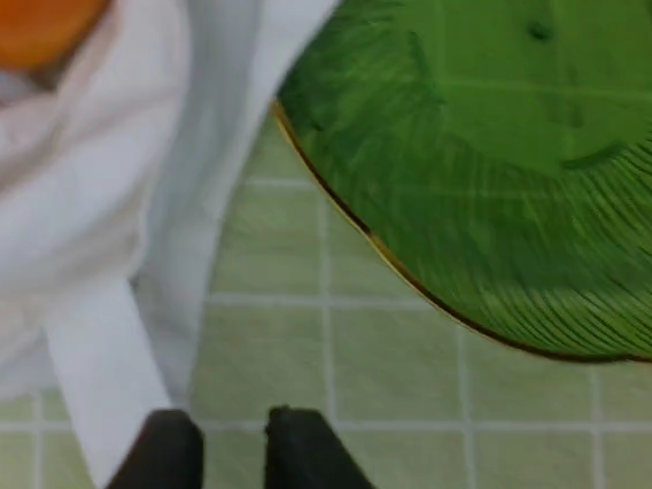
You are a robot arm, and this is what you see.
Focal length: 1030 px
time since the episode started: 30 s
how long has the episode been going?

30 seconds

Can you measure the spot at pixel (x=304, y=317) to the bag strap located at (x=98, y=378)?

11.2 centimeters

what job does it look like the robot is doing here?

it might be moving the round orange item between the white cloth bag and the green dish, but it's hard to be sure.

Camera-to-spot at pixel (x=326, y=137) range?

34.7 centimeters

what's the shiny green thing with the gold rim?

a leaf-shaped plate

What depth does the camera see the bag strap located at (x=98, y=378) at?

24.3 centimeters

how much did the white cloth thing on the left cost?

can't tell its price from a photo.

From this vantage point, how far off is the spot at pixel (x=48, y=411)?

31.0 centimeters

